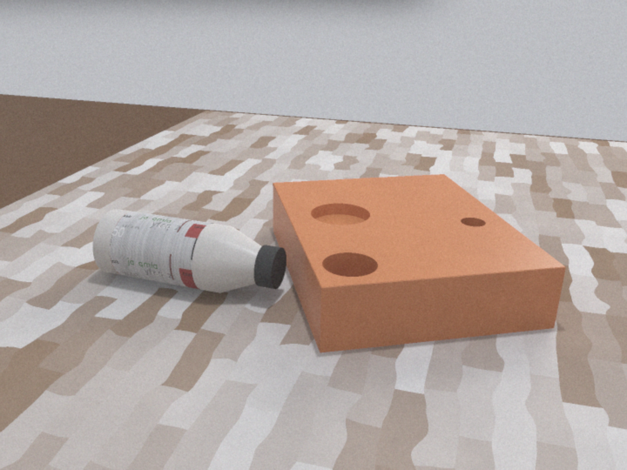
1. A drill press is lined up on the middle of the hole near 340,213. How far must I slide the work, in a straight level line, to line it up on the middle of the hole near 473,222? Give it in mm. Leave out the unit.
101
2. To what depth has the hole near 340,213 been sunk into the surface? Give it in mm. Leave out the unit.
10
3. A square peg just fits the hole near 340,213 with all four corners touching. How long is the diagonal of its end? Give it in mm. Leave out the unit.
46
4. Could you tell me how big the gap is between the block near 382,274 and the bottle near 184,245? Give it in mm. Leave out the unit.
7
